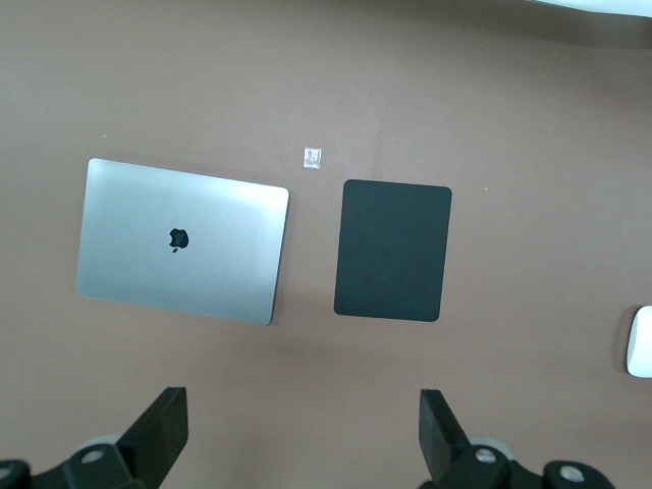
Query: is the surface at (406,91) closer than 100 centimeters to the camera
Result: yes
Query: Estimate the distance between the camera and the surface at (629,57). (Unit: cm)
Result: 57.4 centimeters
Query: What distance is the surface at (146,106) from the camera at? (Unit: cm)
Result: 58.6 centimeters
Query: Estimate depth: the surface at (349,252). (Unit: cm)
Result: 60.4 centimeters
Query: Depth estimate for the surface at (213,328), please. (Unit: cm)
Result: 61.6 centimeters
